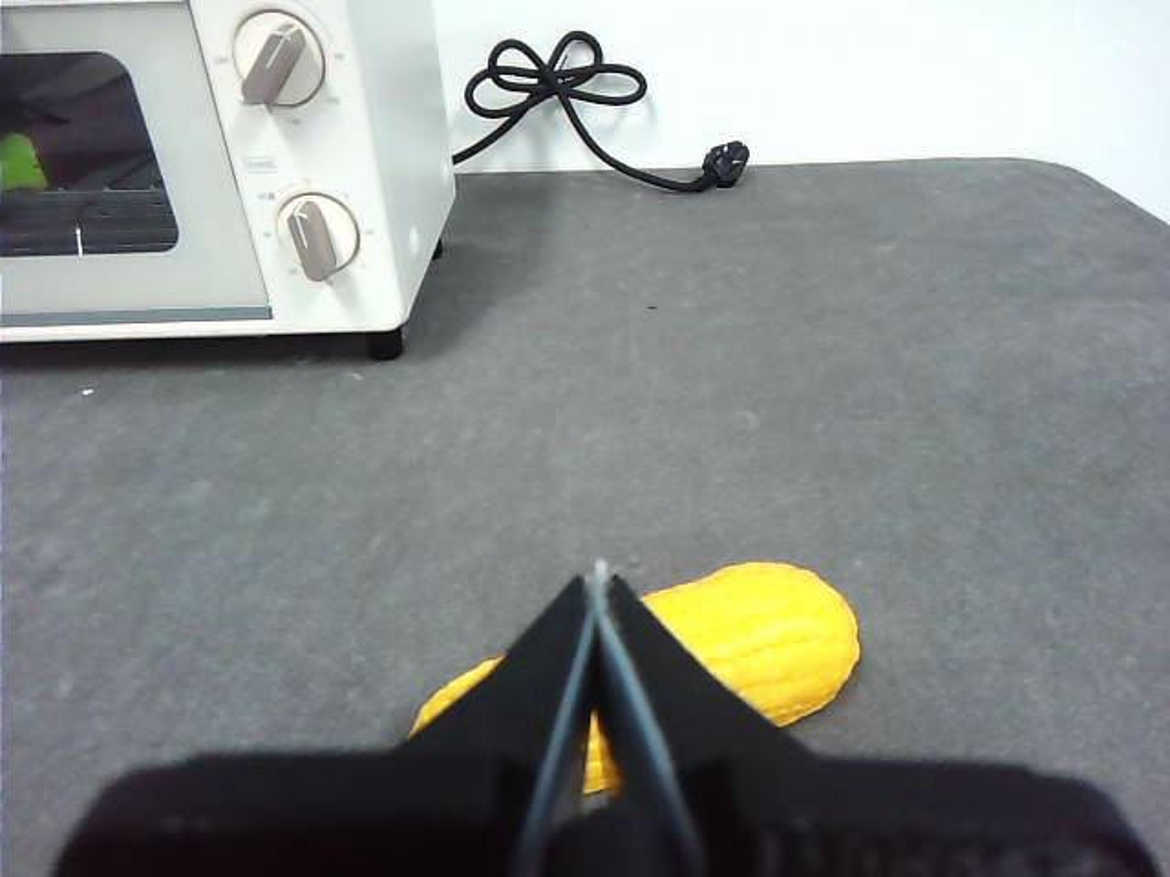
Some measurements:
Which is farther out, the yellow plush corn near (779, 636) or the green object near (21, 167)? Depth comparison of the yellow plush corn near (779, 636) and the green object near (21, 167): the farther is the green object.
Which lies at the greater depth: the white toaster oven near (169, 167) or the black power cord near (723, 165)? Between the white toaster oven near (169, 167) and the black power cord near (723, 165), the more distant from the lens is the black power cord.
